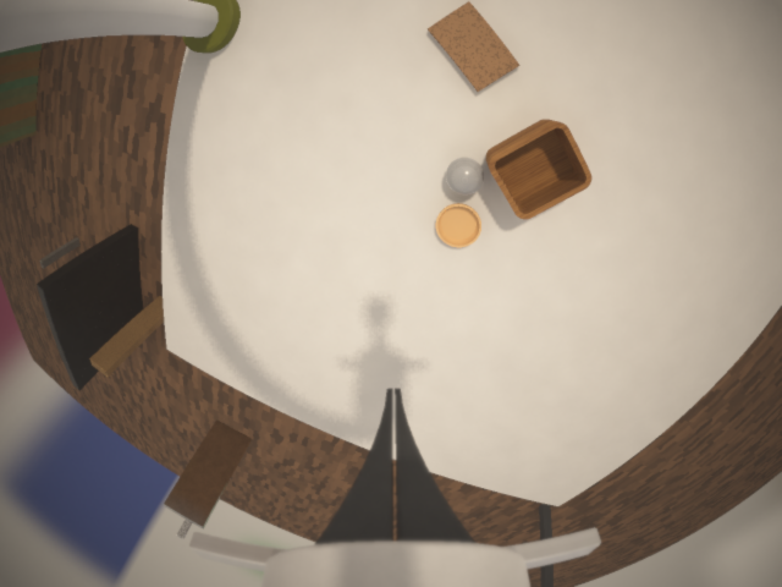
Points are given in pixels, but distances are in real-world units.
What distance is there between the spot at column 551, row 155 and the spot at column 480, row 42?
Approx. 14.9 centimeters.
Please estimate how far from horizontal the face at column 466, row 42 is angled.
Approx. 0 deg.
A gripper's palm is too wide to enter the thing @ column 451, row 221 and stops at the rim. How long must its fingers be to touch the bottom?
Approx. 1.1 centimeters.
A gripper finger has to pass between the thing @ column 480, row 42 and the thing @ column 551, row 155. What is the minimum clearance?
Approx. 6.2 centimeters.
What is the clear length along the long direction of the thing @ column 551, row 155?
Approx. 8.2 centimeters.
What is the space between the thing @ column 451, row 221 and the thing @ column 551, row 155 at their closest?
Approx. 4.0 centimeters.
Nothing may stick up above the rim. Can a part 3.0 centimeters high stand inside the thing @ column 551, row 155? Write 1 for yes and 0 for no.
1
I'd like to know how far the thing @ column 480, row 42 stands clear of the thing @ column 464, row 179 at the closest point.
Approx. 7.5 centimeters.
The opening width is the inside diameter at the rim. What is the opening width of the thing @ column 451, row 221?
Approx. 5.0 centimeters.
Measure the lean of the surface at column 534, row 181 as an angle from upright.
Approx. 90 deg.
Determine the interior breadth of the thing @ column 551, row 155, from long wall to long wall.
Approx. 6.5 centimeters.
